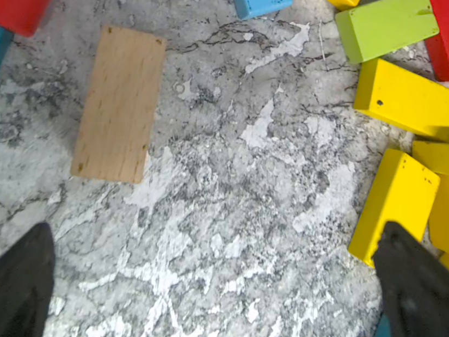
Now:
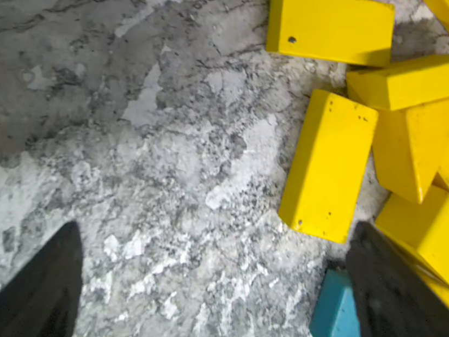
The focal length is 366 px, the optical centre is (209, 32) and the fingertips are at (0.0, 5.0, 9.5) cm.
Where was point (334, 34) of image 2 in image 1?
[411, 105]
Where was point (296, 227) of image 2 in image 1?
[367, 261]
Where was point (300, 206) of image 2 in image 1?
[372, 243]
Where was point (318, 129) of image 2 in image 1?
[392, 180]
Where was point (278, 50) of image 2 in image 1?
[367, 109]
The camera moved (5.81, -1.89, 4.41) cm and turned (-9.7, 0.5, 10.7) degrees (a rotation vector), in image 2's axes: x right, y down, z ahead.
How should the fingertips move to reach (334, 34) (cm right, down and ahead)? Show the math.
In image 1: (411, 105)
Lens distortion: small
Corrected for the turn = (411, 105) rotated by (9.7, -0.5, -10.7) degrees = (409, 5)
Shift in x = 409 - 334 = 75 px
Pixels from centre = 409 - 209 = 200 px
Depth = (focal length * move right - pixels from centre * move ahead) / shift = (366 * 5.81 - 200 * 4.41) / 75 = (2126.46 - 882) / 75 = 1244.46 / 75 = 16.6 cm
Right of the camera = (x - centre x) * depth / focal length = (334 - 209) * 16.6 / 366 = 5.7 cm
Down from the camera = (y - centre y) * depth / focal length = (34 - 32) * 16.6 / 366 = 0.1 cm
Offset = (right, down, depth) - fingertips = (5.7, 0.1, 16.6) - (0.0, 5.0, 9.5) = (5.7, -4.9, 7.1) cm
Between the fingers? no
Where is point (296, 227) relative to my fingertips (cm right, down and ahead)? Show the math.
In image 1: (367, 261)
Lens distortion: small
Corrected for the turn = (367, 261) rotated by (9.7, -0.5, -10.7) degrees = (382, 153)
Shift in x = 382 - 296 = 86 px
Pixels from centre = 382 - 209 = 173 px
Depth = (focal length * move right - pixels from centre * move ahead) / shift = (366 * 5.81 - 173 * 4.41) / 86 = (2126.46 - 762.93) / 86 = 1363.53 / 86 = 15.9 cm
Right of the camera: about 3.8 cm
Down from the camera: about 8.0 cm
Offset = (right, down, depth) - fingertips = (3.8, 8.0, 15.9) - (0.0, 5.0, 9.5) = (3.8, 3.0, 6.4) cm
Between the fingers? no
